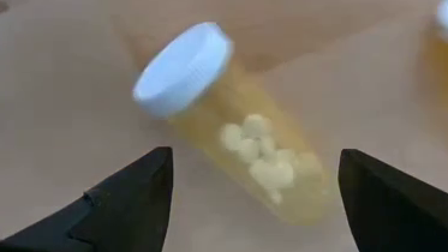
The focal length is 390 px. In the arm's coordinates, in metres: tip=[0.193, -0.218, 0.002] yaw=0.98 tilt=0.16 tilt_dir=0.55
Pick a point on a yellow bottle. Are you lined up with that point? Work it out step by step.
Yellow bottle: at (238, 125)
Going straight down, the gripper lands at: (255, 146)
Offset right in the picture: about -0.005 m
Offset up in the picture: about 0.007 m
Picture right, in the arm's axes = (cos(yaw), sin(yaw)) = (cos(0.98), sin(0.98)) = (0.557, 0.830)
Picture up, in the arm's axes = (-sin(yaw), cos(yaw)) = (-0.830, 0.557)
Move = offset right * picture right + offset up * picture up = -0.005 * (0.557, 0.830) + 0.007 * (-0.830, 0.557) = (-0.009, 0.000) m
New position = tip + move = (0.193, -0.218) + (-0.009, 0.000) = (0.184, -0.218) m
Length of the move = sqrt((-0.009)^2 + 0.000^2) = 0.009 m
Lined up (within 0.02 m)? 0.009 < 0.02, so yes
